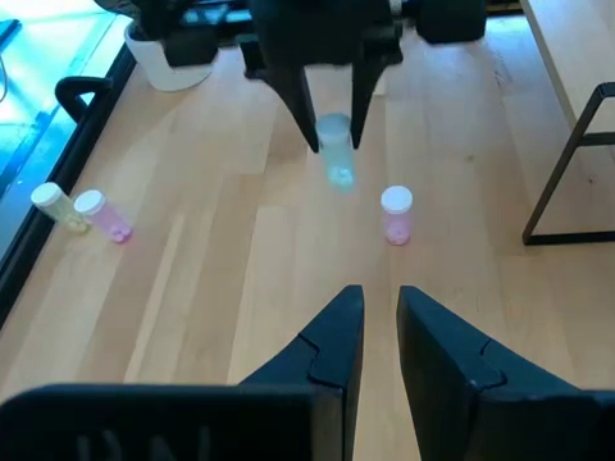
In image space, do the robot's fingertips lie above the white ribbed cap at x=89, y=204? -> No.
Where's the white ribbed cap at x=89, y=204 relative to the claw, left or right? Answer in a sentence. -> To grasp the white ribbed cap at x=89, y=204, the jaws have to slide left.
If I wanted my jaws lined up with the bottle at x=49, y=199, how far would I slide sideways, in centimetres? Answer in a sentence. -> Laterally, the bottle at x=49, y=199 lies away from the gripper tips by 30.8cm to the left.
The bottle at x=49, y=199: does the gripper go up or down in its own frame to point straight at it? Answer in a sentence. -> In gripper coordinates, pointing straight at the bottle at x=49, y=199 requires the gripper to move down.
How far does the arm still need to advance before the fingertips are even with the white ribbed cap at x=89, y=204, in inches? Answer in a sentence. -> To be level with the white ribbed cap at x=89, y=204, the gripper must still advance 11.4in.
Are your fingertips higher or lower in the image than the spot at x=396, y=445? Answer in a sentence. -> The fingertips are higher in the image.
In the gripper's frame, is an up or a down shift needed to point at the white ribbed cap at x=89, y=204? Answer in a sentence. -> In gripper coordinates, pointing straight at the white ribbed cap at x=89, y=204 requires the gripper to move down.
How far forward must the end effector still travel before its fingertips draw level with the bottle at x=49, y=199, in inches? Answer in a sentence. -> The approach depth from the fingertips to the bottle at x=49, y=199 is about 11.9in.
